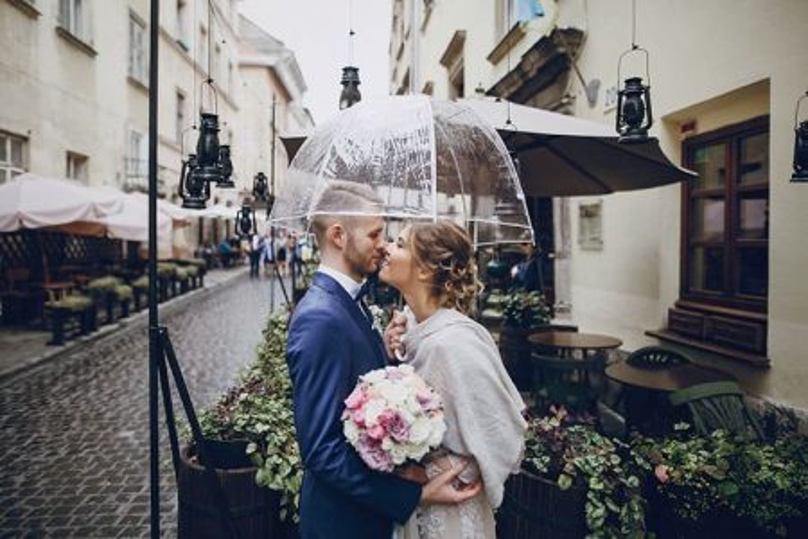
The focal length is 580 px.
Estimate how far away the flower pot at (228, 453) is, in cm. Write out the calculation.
Endpoints: (197, 453), (249, 456)
True size ≈ 25.9 cm
Apparent size = √((249 − 197)² + (456 − 453)²) = 52 px
Depth = focal length × true size / apparent size = 580 × 25.9 / 52 = 288.9 cm
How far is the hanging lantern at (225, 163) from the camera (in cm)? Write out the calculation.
Endpoints: (225, 144), (225, 188)
True size ≈ 36.1 cm
Apparent size = 188 − 144 = 44 px
Depth = focal length × true size / apparent size = 580 × 36.1 / 44 = 475.9 cm
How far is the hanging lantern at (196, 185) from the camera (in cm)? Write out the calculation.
Endpoints: (194, 154), (191, 209)
True size ≈ 33.8 cm
Apparent size = √((194 − 191)² + (209 − 154)²) = 55 px
Depth = focal length × true size / apparent size = 580 × 33.8 / 55 = 356.4 cm
